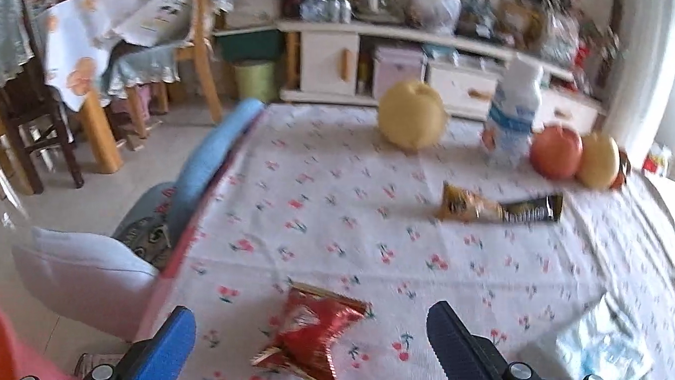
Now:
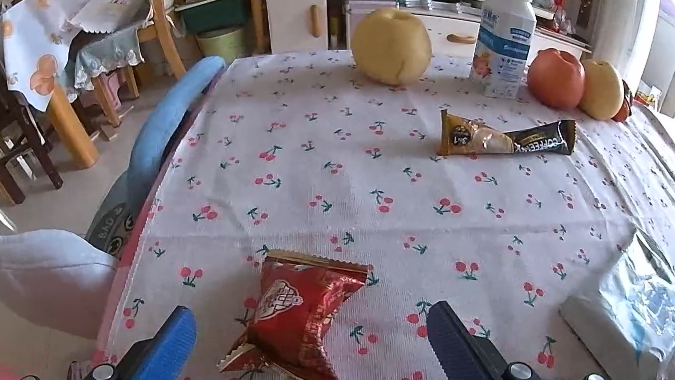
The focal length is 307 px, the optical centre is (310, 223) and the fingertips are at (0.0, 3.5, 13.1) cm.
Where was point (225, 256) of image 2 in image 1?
[257, 282]
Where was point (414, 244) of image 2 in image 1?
[405, 290]
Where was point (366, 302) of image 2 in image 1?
[363, 330]
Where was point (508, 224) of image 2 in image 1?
[486, 281]
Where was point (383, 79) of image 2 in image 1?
[401, 144]
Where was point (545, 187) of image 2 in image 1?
[525, 252]
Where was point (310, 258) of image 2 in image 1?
[324, 292]
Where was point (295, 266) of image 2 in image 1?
[313, 296]
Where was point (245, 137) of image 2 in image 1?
[279, 184]
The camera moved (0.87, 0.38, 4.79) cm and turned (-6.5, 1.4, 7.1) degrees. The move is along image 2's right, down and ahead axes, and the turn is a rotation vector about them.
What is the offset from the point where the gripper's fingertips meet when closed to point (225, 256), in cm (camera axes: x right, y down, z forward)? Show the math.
In image 1: (257, 282)
Lens distortion: small
With the camera's turn undone = (257, 282) rotated by (6.5, -1.4, -7.1) degrees = (256, 253)
Parallax in x = 256 - 225 = 31 px
Pixels from centre = 256 - 310 = -54 px
Depth = (focal length * move right - pixels from centre * move ahead) / parallax = (307 * 0.87 - (-54) * 4.79) / 31 = (267.09 - (-258.66)) / 31 = 525.75 / 31 = 17.0 cm
Right of the camera = (x - centre x) * depth / focal length = (225 - 310) * 17.0 / 307 = -4.7 cm
Down from the camera = (y - centre y) * depth / focal length = (256 - 223) * 17.0 / 307 = 1.8 cm
From the fingertips = (right, down, depth) - fingertips = (-4.7, 1.8, 17.0) - (0.0, 3.5, 13.1) = (-4.7, -1.7, 3.9) cm
Between the fingers? no
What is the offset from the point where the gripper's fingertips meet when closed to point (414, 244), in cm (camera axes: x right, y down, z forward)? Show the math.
In image 1: (405, 290)
Lens distortion: too large to triangulate
Estimated depth ~ 16.2 cm
Right of the camera ~ 5.7 cm
Down from the camera ~ 1.2 cm
From the fingertips = (right, down, depth) - fingertips = (5.7, 1.2, 16.2) - (0.0, 3.5, 13.1) = (5.7, -2.3, 3.1) cm
Between the fingers? no
